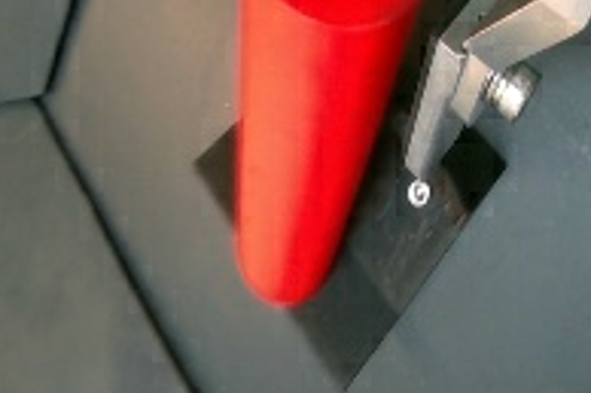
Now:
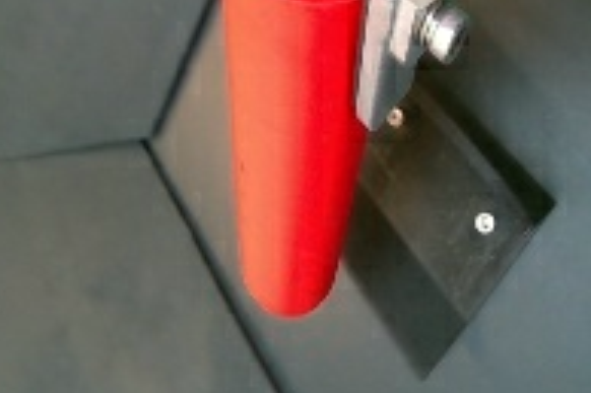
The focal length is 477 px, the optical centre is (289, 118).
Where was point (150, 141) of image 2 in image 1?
[44, 100]
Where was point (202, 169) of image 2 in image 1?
[101, 131]
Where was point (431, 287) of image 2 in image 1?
[356, 273]
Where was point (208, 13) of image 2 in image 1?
out of view
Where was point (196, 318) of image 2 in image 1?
[96, 309]
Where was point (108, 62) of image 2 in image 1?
out of view
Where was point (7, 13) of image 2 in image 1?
out of view
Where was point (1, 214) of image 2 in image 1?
out of view
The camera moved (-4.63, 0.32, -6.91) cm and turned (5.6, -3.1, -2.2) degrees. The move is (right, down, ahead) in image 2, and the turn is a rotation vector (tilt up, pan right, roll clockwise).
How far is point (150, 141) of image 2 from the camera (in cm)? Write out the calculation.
Match in image 1: (44, 100)
Lens distortion: small
Without the rotation = (44, 100) rotated by (-5.6, 3.1, 2.2) degrees = (76, 138)
Disparity in x = 76 − 150 = -74 px
Pixels from centre = 76 − 289 = -213 px
Depth = (focal length × move right − pixels from centre × move ahead) / disparity = (477 × (-4.63) − (-213) × (-6.91)) / (-74) = (-2208.51 − 1471.83) / (-74) = -3680.34 / (-74) = 49.7 cm
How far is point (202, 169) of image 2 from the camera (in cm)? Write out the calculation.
Match in image 1: (101, 131)
Lens distortion: small, but non-square pixels can throw off triangulation
Estimated depth ≈ 44.4 cm
